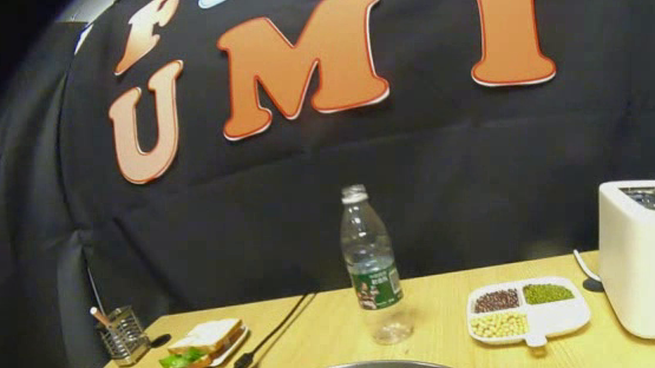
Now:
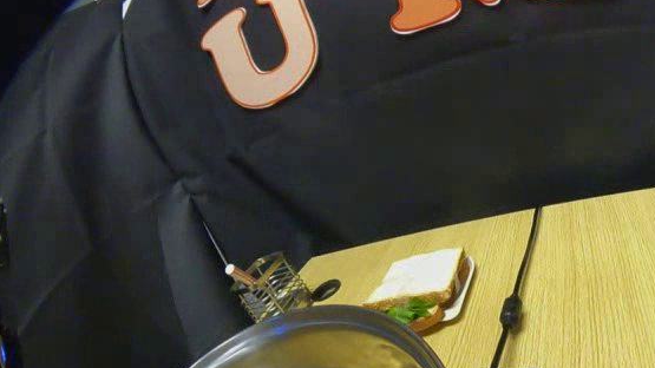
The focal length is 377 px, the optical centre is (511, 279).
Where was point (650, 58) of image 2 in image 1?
[406, 164]
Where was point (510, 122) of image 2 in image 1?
[296, 219]
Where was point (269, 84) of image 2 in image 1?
[144, 164]
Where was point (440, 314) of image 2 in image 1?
[209, 361]
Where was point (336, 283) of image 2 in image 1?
[169, 336]
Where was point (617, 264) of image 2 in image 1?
[329, 338]
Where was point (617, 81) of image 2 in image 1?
[377, 186]
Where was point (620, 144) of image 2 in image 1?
hidden
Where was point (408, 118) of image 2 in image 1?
[229, 210]
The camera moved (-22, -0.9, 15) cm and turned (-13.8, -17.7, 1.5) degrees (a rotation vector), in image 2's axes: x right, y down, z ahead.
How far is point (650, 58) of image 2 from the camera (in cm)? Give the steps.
Same point in image 1: (406, 164)
Lens distortion: too large to triangulate
Depth ≈ 45.5 cm
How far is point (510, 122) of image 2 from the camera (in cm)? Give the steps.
Same point in image 1: (296, 219)
Lens distortion: too large to triangulate
Depth ≈ 55.8 cm
